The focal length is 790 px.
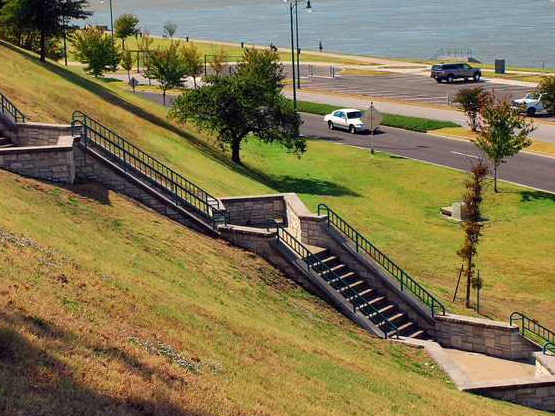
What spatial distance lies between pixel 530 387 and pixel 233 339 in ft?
21.7

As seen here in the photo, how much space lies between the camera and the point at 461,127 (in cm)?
4707

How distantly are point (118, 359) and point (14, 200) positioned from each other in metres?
8.12

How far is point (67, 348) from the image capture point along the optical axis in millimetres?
10039

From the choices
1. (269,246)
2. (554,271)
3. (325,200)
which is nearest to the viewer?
(269,246)

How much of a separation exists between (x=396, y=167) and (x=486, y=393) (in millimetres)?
22756

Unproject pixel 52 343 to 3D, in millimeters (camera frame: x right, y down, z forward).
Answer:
(-2840, 1708, 10021)

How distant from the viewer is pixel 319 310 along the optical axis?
712 inches

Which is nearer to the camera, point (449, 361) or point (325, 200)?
point (449, 361)

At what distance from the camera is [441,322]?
1873 centimetres

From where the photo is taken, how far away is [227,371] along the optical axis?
37.1 ft

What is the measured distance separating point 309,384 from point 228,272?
20.5 ft

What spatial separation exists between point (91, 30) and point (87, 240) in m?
51.8

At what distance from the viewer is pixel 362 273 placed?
1993cm

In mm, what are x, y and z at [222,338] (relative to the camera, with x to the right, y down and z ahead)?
(-882, 2093, 12746)

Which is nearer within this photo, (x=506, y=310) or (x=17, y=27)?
(x=506, y=310)

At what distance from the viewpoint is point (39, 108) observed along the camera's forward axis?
89.9ft

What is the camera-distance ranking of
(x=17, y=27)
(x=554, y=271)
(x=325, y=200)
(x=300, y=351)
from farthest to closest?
(x=17, y=27)
(x=325, y=200)
(x=554, y=271)
(x=300, y=351)

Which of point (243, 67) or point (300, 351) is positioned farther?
point (243, 67)

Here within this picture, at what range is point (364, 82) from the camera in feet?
232

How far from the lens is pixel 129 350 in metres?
10.7

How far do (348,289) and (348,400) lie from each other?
729 cm

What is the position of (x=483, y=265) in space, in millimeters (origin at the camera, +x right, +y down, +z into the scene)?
(6562, 1827, 25184)
